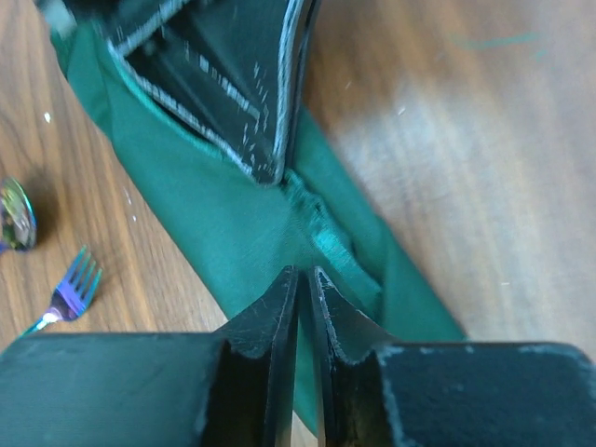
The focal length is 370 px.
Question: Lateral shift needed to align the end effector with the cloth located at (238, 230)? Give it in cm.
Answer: Left 2.9 centimetres

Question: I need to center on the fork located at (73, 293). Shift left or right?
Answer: Left

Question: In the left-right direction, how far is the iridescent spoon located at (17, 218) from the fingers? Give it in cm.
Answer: Left 16.4 centimetres

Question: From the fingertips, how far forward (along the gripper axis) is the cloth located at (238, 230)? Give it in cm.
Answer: About 2.4 centimetres

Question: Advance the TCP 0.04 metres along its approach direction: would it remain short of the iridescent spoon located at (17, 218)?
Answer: Yes

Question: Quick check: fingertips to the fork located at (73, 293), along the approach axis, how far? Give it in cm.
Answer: About 2.4 centimetres

